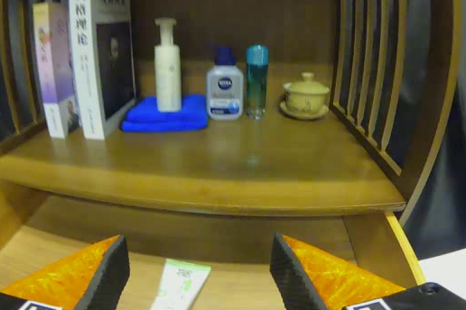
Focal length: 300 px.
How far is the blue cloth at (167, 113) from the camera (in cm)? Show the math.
True size ≈ 12.6 cm
Edge pixels: (126, 116), (206, 111)
Size in the image = √((206 − 126)² + (116 − 111)²) = 80 px
Distance = focal length × true size ÷ size in the image = 300 × 12.6 ÷ 80 = 47.2 cm
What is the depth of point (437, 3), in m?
0.184
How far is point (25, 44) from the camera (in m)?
0.388
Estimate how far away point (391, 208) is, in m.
0.252
